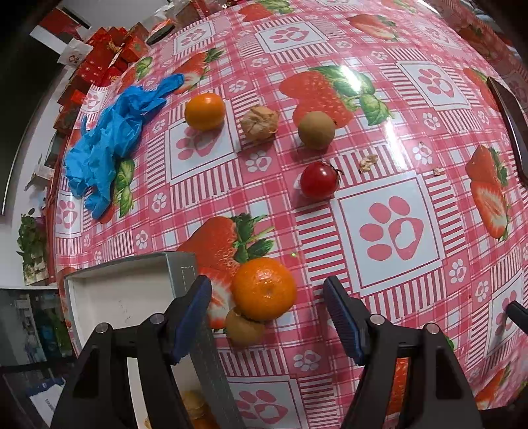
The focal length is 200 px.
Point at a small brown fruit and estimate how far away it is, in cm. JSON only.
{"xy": [243, 330], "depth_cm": 11.1}
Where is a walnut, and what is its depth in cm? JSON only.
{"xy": [259, 123], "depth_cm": 12.7}
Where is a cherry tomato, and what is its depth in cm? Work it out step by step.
Position in the image: (319, 180)
Edge pixels: (303, 170), (334, 191)
Size in pixels = sqrt((334 - 303)^2 + (191 - 170)^2) = 37 px
Actual size: about 2.3 cm
Distance from the camera = focal length * actual size / size in pixels = 200 * 2.3 / 37 = 12.4 cm
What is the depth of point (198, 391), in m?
0.131
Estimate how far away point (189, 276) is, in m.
0.132
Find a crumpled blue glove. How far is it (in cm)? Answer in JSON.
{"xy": [112, 132], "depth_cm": 16.6}
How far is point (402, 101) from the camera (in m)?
0.123
